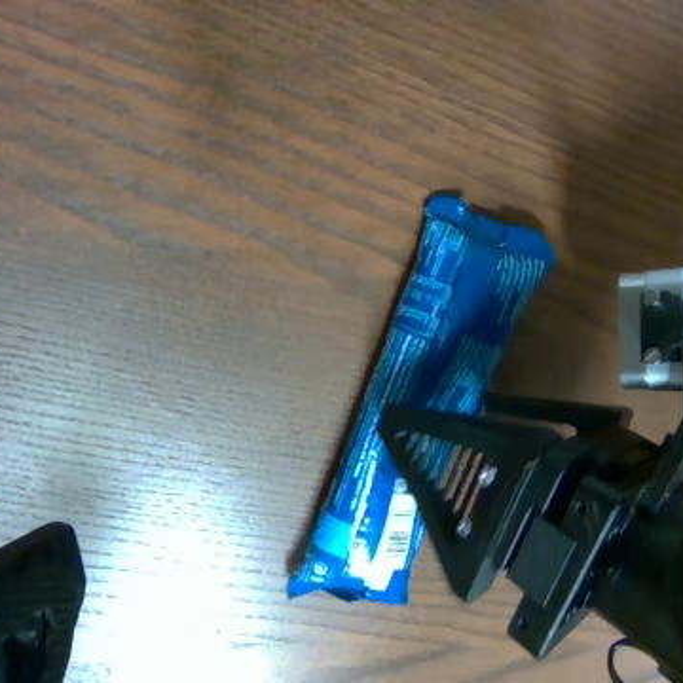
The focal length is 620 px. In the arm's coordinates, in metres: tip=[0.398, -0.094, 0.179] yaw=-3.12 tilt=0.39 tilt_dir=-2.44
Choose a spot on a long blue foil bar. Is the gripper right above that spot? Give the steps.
Long blue foil bar: pixel (486, 258)
Spot straight below the gripper: (237, 333)
Offset right in the image ~ 0.110 m
Offset up in the image ~ 0.033 m
Image right, in the arm's axes = (cos(yaw), sin(yaw)) = (cos(-3.12), sin(-3.12)) = (-1.000, -0.022)
Image up, in the arm's axes = (-sin(yaw), cos(yaw)) = (0.022, -1.000)
Move = offset right * image right + offset up * image up = 0.110 * (-1.000, -0.022) + 0.033 * (0.022, -1.000) = (-0.109, -0.035) m
Target = tip + move = (0.398, -0.094) + (-0.109, -0.035) = (0.289, -0.129) m
Distance to move = sqrt((-0.109)**2 + (-0.035)**2) = 0.114 m
Lined up (within 0.02 m)? 0.114 >= 0.02, so no
